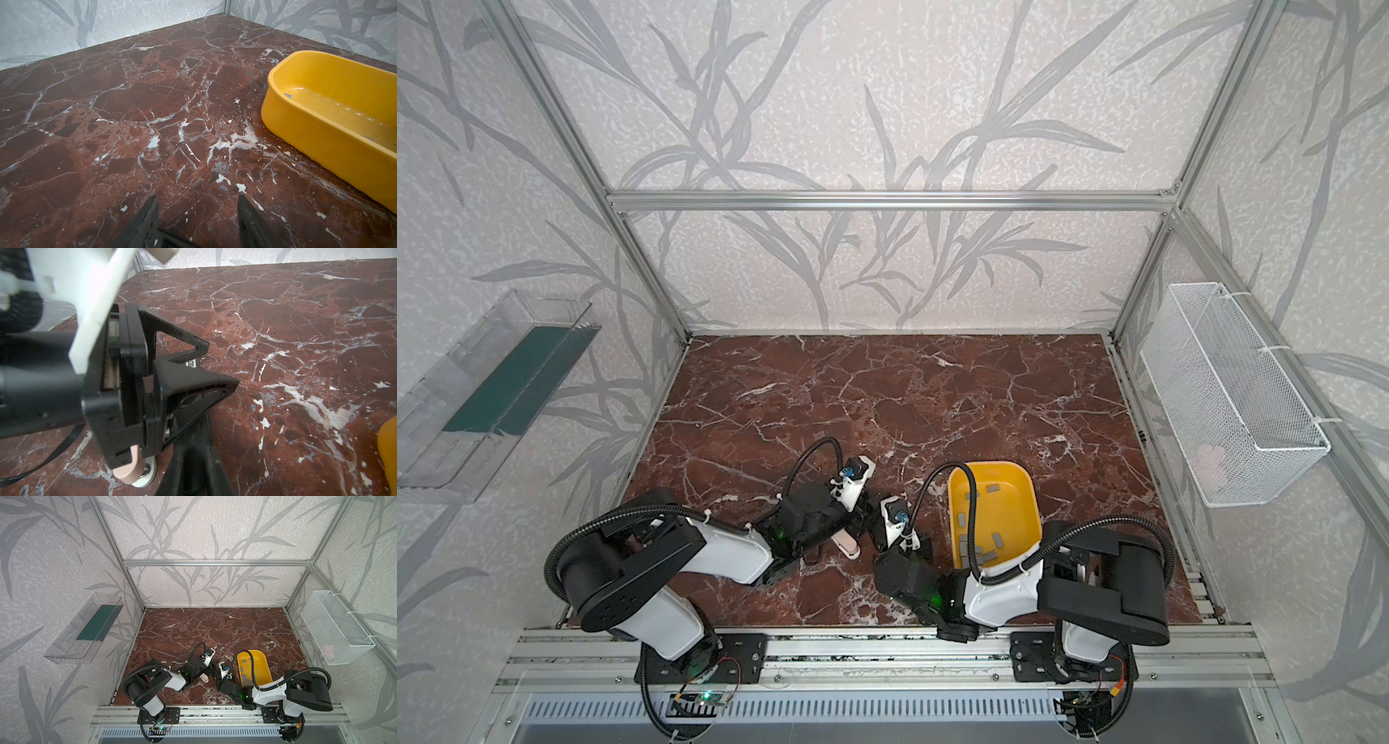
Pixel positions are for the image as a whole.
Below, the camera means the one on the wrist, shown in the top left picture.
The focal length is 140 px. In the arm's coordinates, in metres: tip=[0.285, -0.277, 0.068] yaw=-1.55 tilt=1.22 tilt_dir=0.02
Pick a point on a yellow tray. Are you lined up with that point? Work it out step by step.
Yellow tray: pixel (322, 137)
Spot straight below the gripper: (196, 222)
Offset right in the picture ~ 0.134 m
Offset up in the picture ~ 0.062 m
Picture right, in the arm's axes = (cos(yaw), sin(yaw)) = (cos(-1.55), sin(-1.55)) = (0.021, -1.000)
Picture up, in the arm's axes = (-sin(yaw), cos(yaw)) = (1.000, 0.021)
Move = offset right * picture right + offset up * picture up = 0.134 * (0.021, -1.000) + 0.062 * (1.000, 0.021) = (0.065, -0.133) m
Target = tip + move = (0.285, -0.277) + (0.065, -0.133) = (0.350, -0.410) m
Length of the move = sqrt(0.065**2 + (-0.133)**2) = 0.148 m
Lined up (within 0.02 m)? 0.148 >= 0.02, so no
